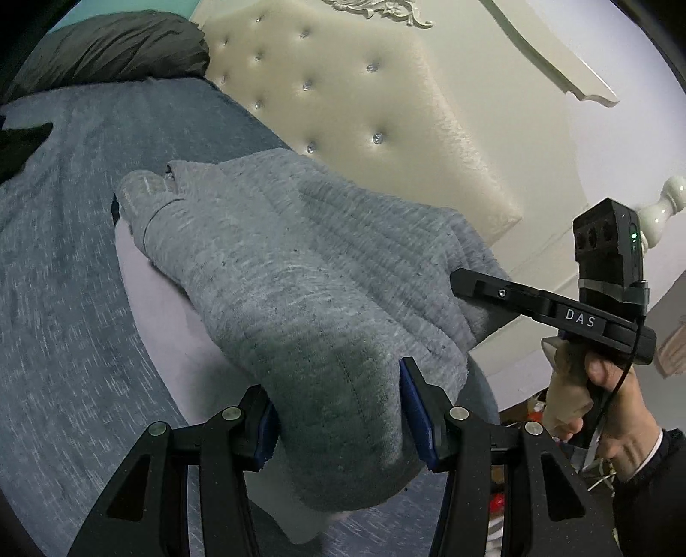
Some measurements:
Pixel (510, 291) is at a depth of 13.2 centimeters.
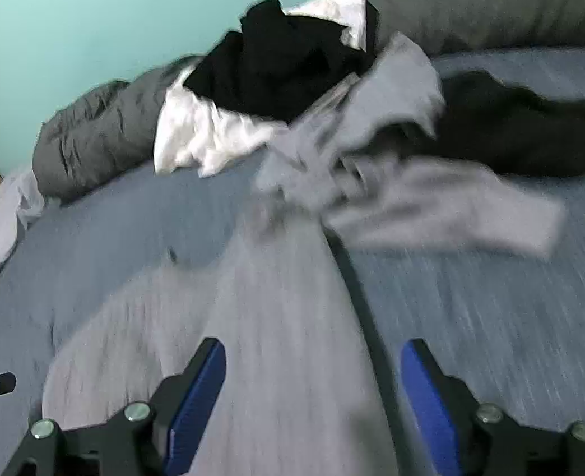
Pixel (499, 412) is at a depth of 6.7 centimeters.
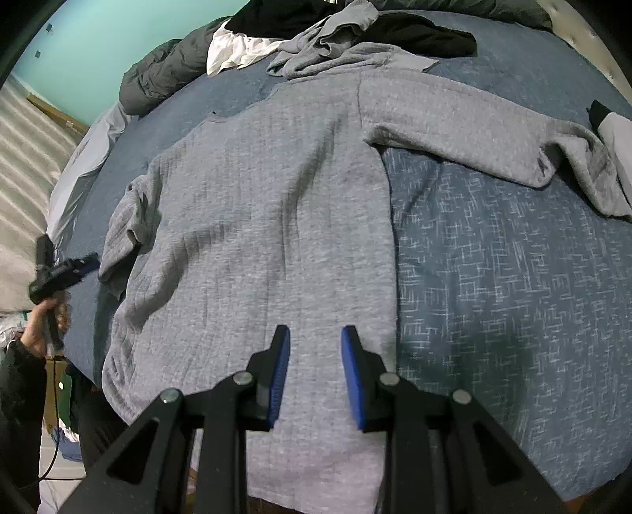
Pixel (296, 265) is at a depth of 23.3 centimeters.
